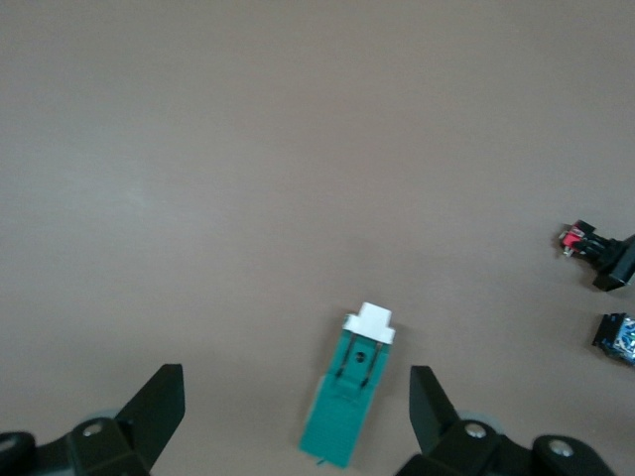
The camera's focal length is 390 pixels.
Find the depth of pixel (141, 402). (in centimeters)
about 12.0 cm

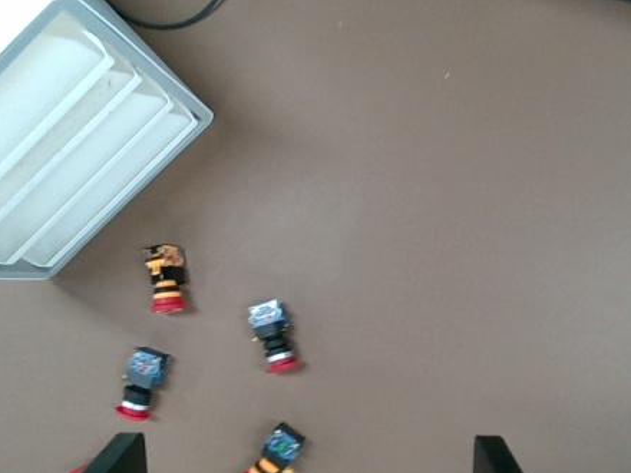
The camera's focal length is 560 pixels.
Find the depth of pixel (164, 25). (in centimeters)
about 68.8 cm

